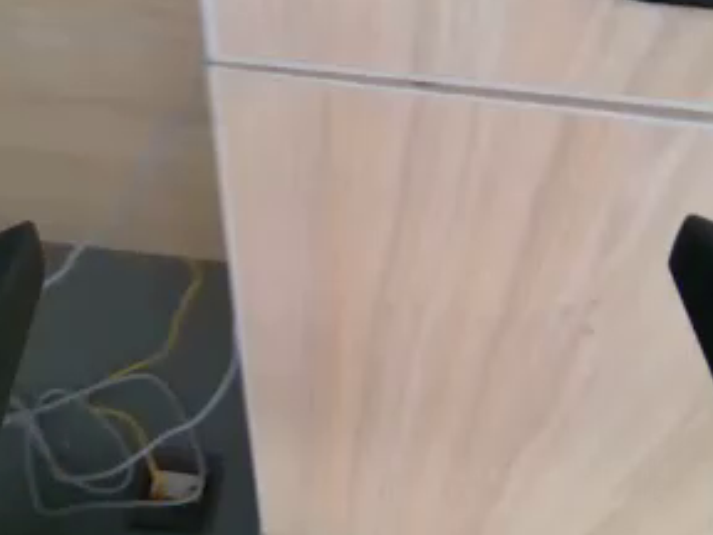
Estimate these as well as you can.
The surface at (43, 164) appears at a camera distance of 124 centimeters.
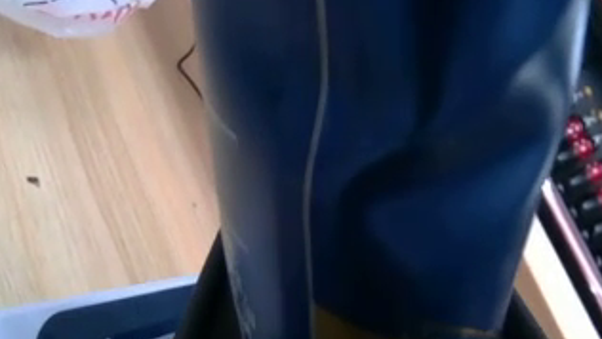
The surface at (73, 88) appears at a camera distance of 31 centimeters.
